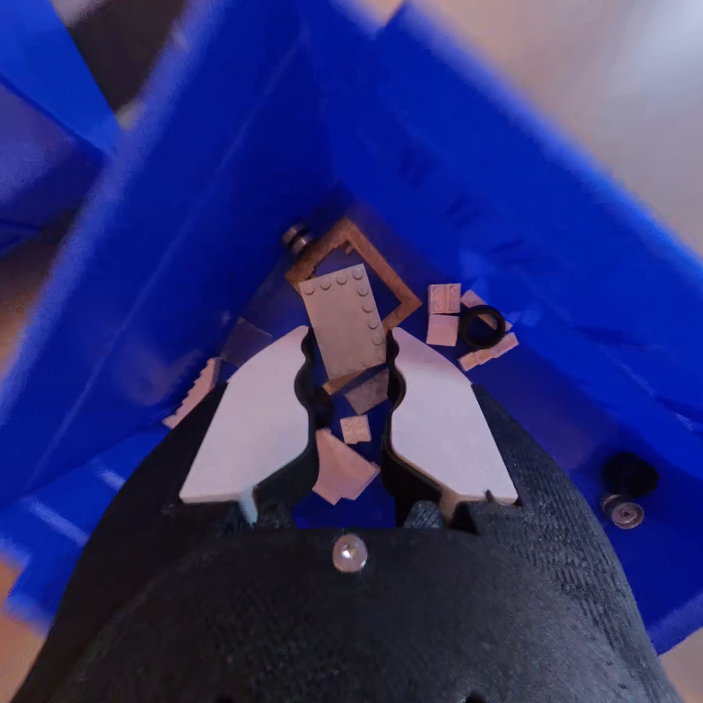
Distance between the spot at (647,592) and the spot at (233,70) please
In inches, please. ~11.1 in.
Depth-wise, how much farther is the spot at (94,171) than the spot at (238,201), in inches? ~1.1 in.
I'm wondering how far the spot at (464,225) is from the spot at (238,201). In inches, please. ~3.4 in.
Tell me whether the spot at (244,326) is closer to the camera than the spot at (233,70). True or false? False.
